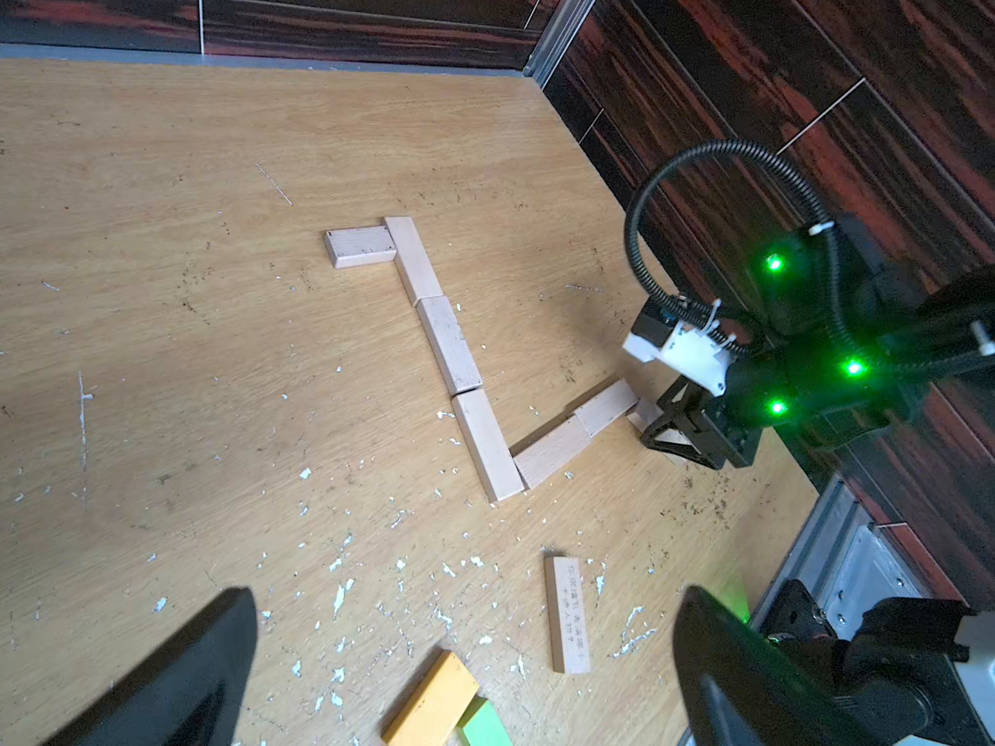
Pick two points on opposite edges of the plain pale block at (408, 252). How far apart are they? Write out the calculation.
Physical size ~ 8.6 cm
Opposite edges: (394, 217), (426, 296)
Apparent size = sqrt((426 - 394)**2 + (296 - 217)**2) = 85 px
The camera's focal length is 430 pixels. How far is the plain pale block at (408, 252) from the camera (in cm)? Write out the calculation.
Distance from the camera = focal length * physical size / apparent size = 430 * 8.6 / 85 = 43.5 cm
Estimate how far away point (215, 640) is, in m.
0.081
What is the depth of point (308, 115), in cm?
45.7
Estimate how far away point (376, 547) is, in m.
0.309
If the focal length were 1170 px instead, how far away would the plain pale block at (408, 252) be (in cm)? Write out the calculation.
Distance from the camera = focal length * physical size / apparent size = 1170 * 8.6 / 85 = 118.4 cm
